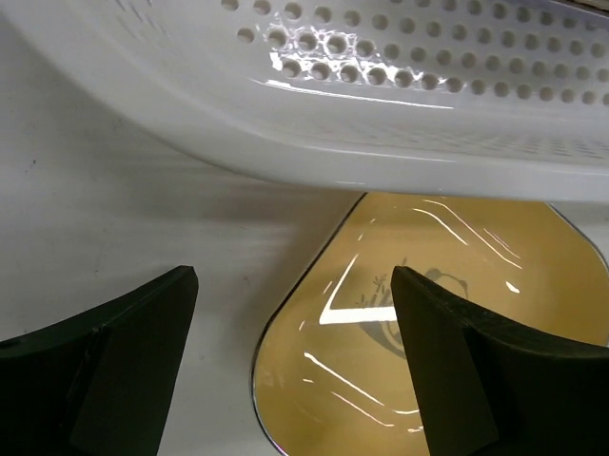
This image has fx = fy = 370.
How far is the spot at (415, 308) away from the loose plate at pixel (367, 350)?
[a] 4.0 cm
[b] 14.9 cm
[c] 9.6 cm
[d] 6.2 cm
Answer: [d] 6.2 cm
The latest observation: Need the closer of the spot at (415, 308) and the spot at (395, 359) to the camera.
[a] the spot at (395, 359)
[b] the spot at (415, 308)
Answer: [b] the spot at (415, 308)
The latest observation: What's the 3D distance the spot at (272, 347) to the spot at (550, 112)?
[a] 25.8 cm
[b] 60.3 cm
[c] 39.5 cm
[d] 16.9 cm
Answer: [d] 16.9 cm
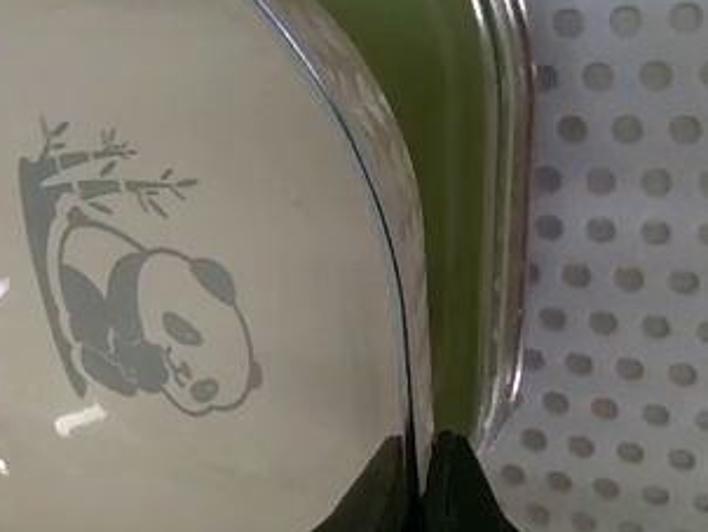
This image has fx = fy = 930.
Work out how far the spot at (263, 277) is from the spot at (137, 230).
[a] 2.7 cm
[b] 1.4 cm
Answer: [a] 2.7 cm
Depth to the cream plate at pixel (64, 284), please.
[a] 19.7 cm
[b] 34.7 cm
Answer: [a] 19.7 cm
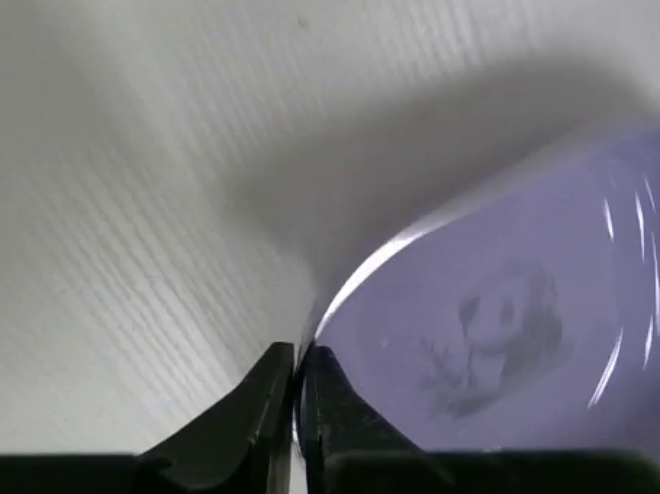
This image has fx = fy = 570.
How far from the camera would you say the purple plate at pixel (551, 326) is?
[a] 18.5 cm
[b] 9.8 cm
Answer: [a] 18.5 cm
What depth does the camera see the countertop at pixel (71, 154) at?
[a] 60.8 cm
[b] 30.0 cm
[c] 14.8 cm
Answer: [c] 14.8 cm
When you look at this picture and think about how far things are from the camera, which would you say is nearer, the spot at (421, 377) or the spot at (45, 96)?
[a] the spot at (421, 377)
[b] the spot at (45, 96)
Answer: [b] the spot at (45, 96)
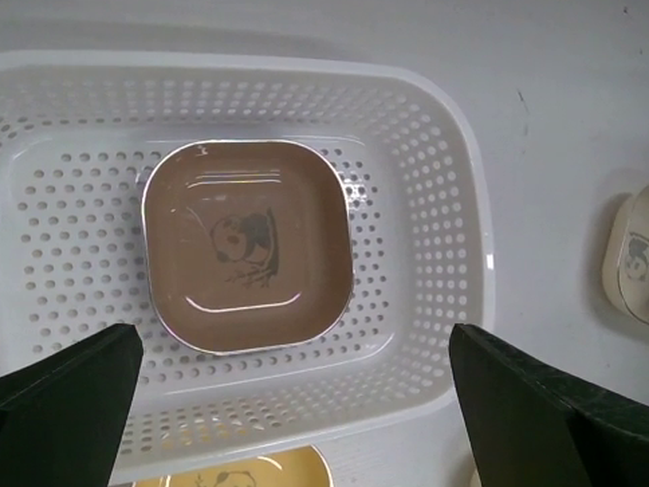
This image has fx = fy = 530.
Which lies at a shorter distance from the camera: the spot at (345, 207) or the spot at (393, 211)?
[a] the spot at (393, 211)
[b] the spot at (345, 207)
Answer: [b] the spot at (345, 207)
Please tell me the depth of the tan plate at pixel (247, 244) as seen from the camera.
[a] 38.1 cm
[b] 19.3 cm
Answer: [a] 38.1 cm
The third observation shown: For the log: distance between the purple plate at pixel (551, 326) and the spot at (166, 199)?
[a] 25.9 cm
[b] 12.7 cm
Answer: [b] 12.7 cm
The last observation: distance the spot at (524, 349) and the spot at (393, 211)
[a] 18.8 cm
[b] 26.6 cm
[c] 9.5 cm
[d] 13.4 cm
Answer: [a] 18.8 cm
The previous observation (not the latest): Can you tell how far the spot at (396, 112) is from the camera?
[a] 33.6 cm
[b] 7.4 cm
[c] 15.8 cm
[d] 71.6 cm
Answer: [c] 15.8 cm
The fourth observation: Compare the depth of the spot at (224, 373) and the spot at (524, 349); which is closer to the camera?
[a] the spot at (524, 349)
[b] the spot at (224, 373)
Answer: [b] the spot at (224, 373)
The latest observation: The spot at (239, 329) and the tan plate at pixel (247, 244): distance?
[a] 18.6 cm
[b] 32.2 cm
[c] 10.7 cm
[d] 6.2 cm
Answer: [d] 6.2 cm
